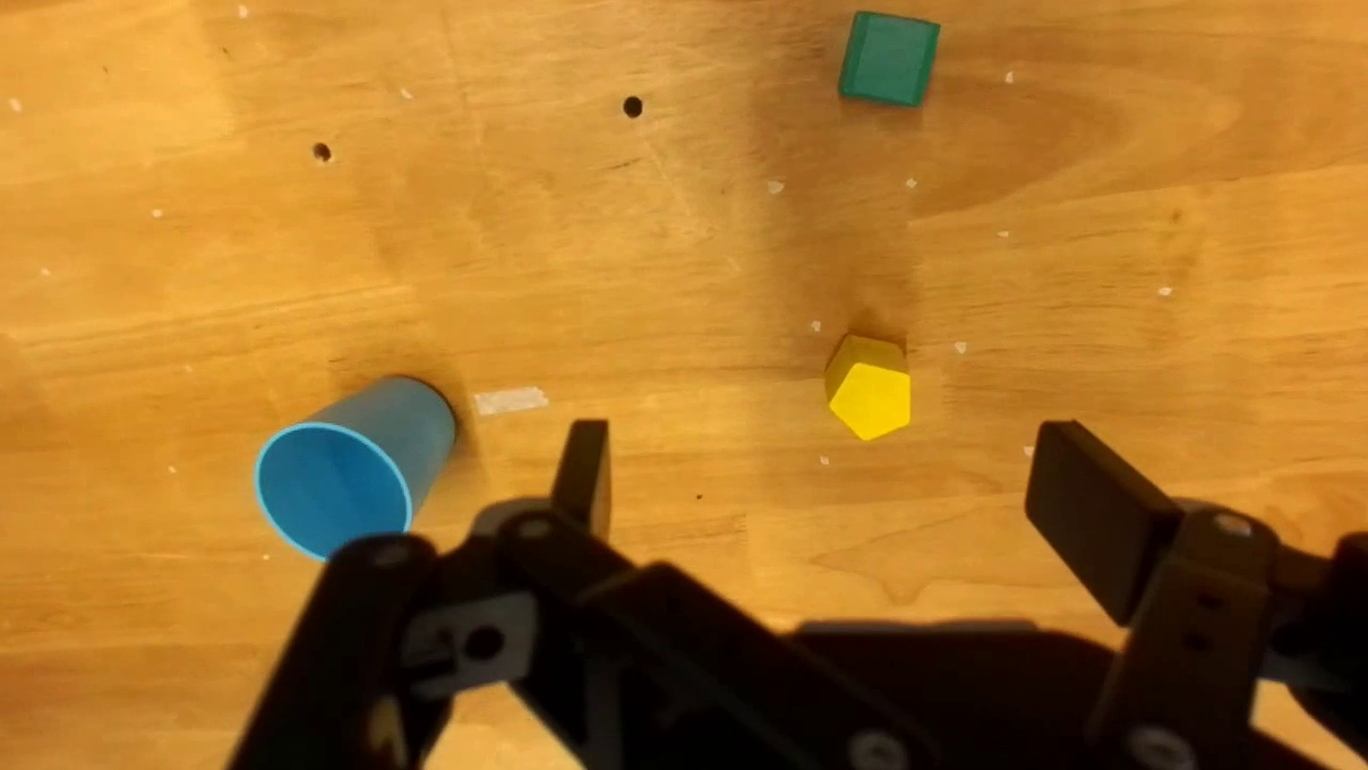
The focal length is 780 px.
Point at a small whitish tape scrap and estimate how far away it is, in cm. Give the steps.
Pixel: (511, 400)
Opposite edges: (475, 405), (545, 396)
Apparent size = √((545 - 475)² + (405 - 396)²) = 71 px
Actual size ≈ 4.0 cm
Distance from the camera = focal length · actual size / apparent size = 780 · 4.0 / 71 = 43.9 cm
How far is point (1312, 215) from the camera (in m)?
0.349
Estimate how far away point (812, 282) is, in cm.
38.8
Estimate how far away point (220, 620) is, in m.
0.520
